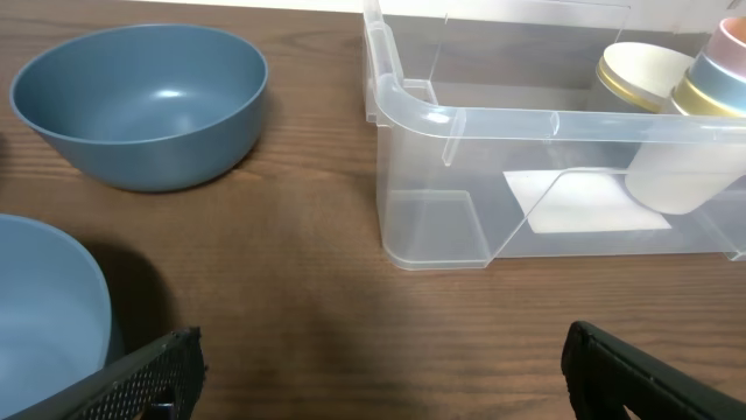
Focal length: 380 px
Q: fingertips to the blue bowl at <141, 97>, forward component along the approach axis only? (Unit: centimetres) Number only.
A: 28.3
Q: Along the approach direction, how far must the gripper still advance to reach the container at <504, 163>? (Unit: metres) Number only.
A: 0.102
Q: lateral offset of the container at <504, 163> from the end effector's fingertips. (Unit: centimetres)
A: right 6.2
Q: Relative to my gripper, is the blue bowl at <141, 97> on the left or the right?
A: left
